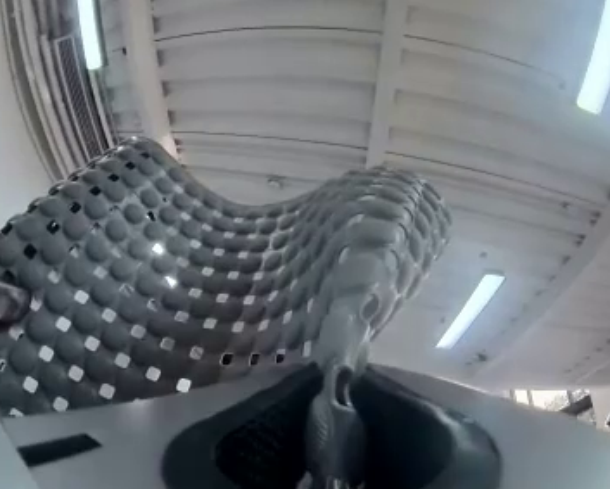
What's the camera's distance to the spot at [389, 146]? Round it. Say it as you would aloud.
five feet

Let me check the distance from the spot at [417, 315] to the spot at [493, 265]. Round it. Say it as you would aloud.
three feet

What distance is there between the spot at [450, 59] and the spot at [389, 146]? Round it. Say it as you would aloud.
two feet

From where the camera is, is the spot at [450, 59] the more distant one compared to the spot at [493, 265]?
no

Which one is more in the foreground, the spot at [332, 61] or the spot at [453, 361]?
the spot at [332, 61]

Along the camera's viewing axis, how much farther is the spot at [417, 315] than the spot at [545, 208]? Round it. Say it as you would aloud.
four feet

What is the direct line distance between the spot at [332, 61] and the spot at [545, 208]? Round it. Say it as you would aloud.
six feet

